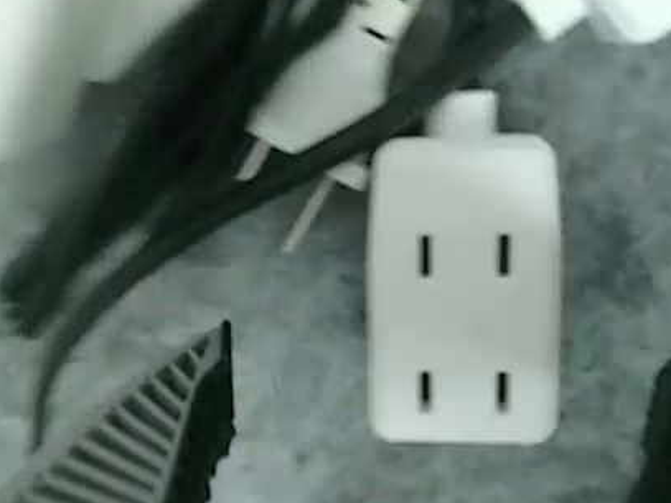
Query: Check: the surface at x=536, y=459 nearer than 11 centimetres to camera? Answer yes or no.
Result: No
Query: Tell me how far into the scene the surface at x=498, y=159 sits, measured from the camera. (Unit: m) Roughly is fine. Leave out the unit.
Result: 0.12
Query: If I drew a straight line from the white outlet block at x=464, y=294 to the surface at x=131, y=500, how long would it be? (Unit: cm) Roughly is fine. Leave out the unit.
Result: 6
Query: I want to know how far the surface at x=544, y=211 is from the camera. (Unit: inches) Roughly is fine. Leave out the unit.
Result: 5
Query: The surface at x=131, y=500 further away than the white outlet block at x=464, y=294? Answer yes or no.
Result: No
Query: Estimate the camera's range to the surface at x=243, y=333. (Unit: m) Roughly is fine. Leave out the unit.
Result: 0.15
